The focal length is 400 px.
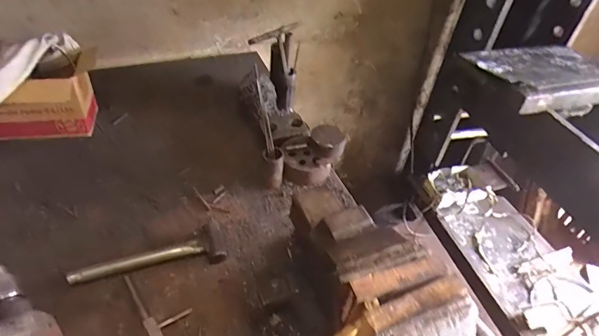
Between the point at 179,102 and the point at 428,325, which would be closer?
the point at 428,325

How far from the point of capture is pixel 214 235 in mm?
681

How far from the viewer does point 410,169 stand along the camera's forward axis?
150.4cm

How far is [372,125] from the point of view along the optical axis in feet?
5.172

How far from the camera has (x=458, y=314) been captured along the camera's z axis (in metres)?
0.415

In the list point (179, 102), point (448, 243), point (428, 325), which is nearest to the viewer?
point (428, 325)

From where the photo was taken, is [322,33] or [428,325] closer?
[428,325]

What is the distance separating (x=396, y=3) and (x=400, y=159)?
684 mm

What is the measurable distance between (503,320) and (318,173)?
32.10 inches

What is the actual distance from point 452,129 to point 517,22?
0.353m

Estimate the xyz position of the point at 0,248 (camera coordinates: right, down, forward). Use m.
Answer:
(-0.487, 0.132, 0.649)

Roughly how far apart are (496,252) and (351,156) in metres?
0.647

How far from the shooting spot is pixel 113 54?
3.010 ft

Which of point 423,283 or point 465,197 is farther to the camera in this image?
point 465,197

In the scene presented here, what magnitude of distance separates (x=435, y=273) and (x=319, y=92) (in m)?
0.987

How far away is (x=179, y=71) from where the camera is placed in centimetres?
105.9

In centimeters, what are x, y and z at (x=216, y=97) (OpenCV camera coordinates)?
(-18.5, -15.7, 88.9)

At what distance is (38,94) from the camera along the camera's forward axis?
2.299 feet

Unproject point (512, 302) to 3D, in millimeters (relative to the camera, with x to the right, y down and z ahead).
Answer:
(621, 394, 1162)

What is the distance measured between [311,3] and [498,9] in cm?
48.5

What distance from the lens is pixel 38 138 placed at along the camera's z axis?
76.8 cm

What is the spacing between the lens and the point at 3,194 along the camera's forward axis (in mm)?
668

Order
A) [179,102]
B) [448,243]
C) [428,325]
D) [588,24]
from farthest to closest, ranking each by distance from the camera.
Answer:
[448,243], [588,24], [179,102], [428,325]
